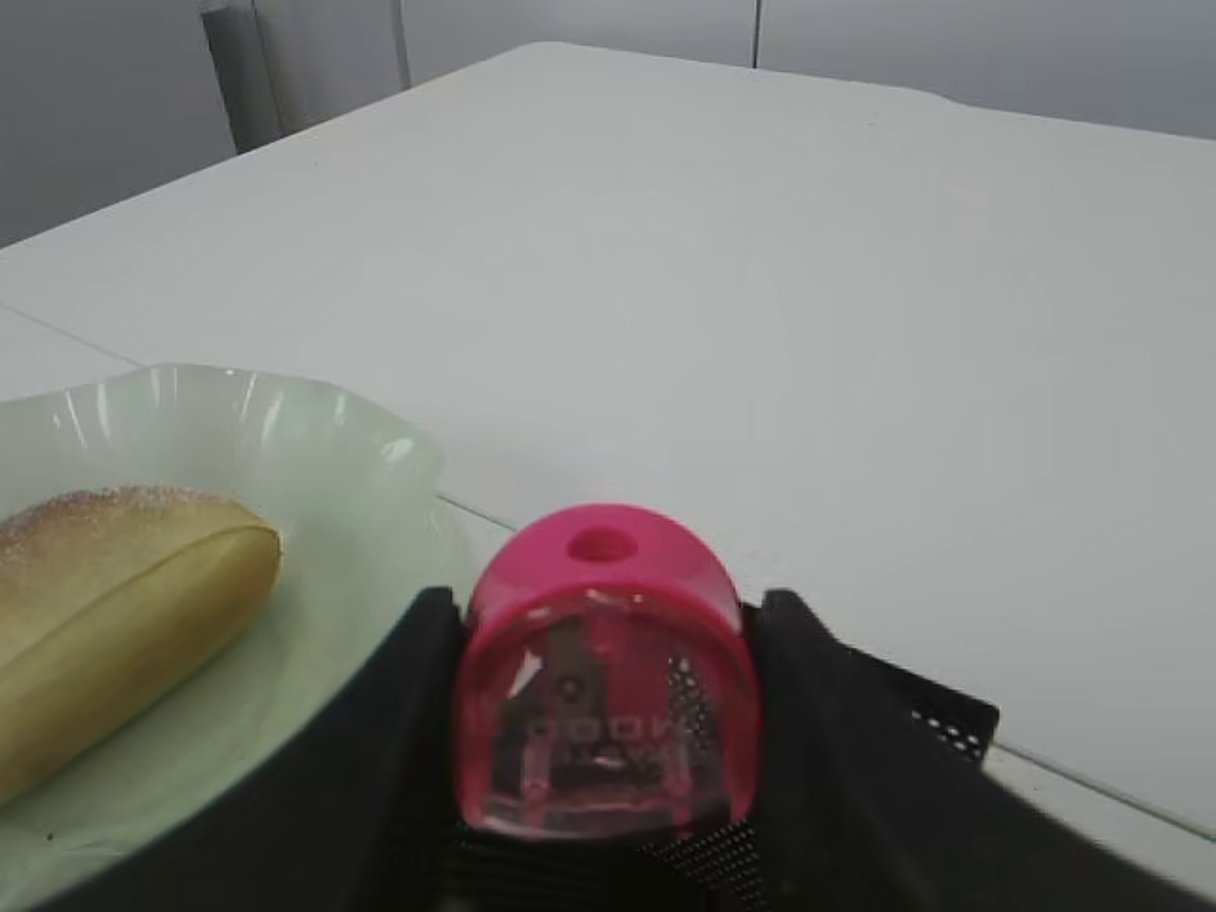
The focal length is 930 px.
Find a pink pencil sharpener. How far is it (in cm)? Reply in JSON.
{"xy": [605, 681], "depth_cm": 10.1}
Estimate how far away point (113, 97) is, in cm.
114.2
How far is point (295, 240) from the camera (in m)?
0.59
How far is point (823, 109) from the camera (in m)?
0.76
